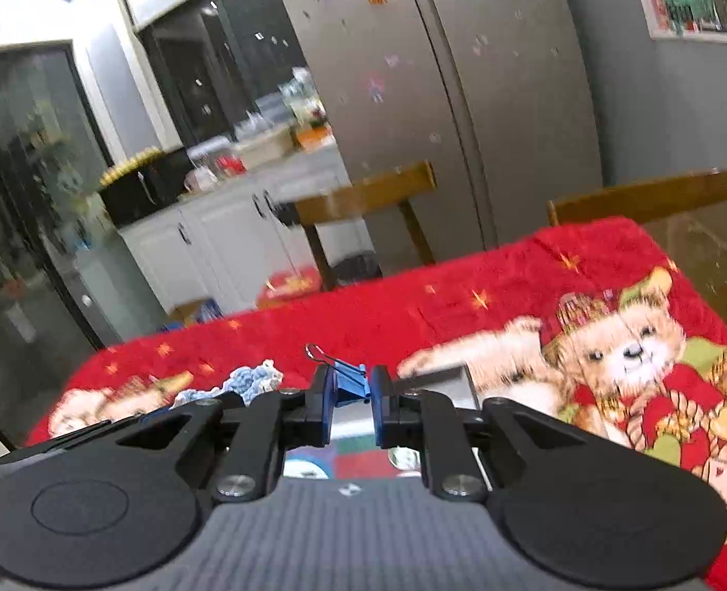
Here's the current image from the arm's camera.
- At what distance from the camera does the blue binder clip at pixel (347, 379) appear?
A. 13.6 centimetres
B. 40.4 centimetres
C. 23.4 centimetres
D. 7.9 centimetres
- A. 13.6 centimetres
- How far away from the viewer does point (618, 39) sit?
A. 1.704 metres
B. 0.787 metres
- B. 0.787 metres
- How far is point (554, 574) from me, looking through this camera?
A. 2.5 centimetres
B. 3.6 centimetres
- B. 3.6 centimetres
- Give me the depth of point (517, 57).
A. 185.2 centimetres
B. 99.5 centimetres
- B. 99.5 centimetres
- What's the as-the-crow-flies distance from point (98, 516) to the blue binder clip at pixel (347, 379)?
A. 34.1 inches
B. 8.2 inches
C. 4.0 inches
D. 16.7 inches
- C. 4.0 inches
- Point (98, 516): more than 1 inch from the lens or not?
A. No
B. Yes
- B. Yes
